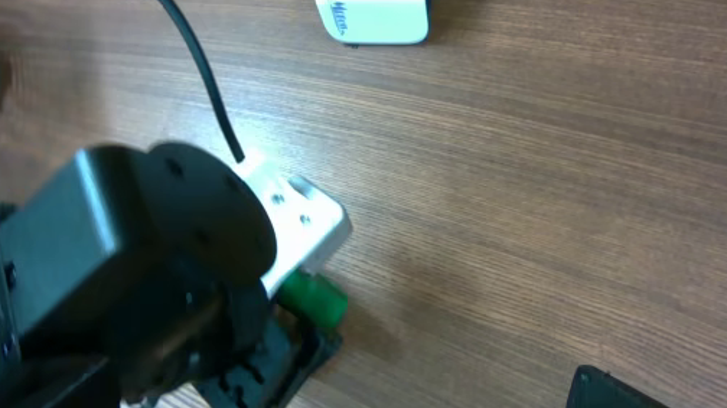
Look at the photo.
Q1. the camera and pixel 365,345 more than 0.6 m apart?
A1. No

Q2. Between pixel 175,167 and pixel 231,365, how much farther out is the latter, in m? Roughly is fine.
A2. 0.09 m

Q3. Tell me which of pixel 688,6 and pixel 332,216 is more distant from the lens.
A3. Pixel 688,6

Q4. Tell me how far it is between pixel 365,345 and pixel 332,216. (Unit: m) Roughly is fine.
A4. 0.14 m

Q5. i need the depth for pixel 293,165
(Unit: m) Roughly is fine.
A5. 0.40 m

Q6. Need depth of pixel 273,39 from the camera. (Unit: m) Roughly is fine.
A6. 0.44 m

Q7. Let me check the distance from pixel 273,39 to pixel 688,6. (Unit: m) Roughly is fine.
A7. 0.33 m

